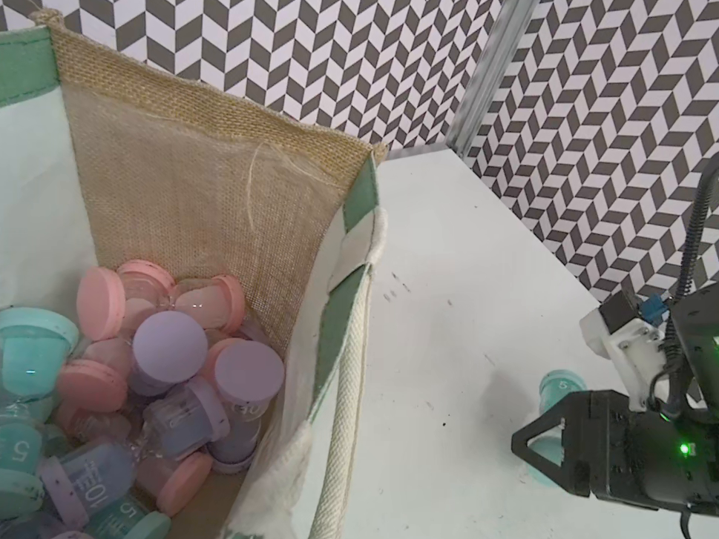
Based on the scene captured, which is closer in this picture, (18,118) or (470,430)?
(18,118)

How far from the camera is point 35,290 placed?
329mm

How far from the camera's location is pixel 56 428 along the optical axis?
0.330 meters

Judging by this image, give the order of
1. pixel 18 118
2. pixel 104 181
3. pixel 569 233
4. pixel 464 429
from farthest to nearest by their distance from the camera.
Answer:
pixel 569 233 → pixel 464 429 → pixel 104 181 → pixel 18 118

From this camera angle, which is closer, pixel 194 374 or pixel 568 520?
pixel 194 374

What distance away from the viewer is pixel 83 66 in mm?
278

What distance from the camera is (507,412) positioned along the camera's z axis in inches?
19.93

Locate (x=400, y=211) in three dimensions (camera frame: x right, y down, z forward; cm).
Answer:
(5.6, -7.1, 66.4)

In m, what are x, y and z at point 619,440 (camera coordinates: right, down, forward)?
(0.172, 0.105, 0.328)

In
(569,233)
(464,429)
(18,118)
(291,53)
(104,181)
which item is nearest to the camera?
(18,118)

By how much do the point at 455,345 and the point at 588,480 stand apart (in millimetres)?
221

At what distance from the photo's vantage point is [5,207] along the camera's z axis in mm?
284

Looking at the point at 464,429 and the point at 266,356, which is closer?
the point at 266,356

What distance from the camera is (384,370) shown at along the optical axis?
491 mm

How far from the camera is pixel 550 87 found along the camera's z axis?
0.713 meters

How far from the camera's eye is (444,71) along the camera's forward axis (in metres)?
0.739

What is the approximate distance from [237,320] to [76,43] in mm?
205

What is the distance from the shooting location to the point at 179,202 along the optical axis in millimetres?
342

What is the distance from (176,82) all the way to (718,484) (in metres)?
0.368

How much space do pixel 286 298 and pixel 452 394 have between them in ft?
0.714

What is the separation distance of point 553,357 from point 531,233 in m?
0.211

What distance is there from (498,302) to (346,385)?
44.4 cm

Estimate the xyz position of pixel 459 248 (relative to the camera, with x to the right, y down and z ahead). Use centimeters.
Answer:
(13.4, -2.5, 65.6)
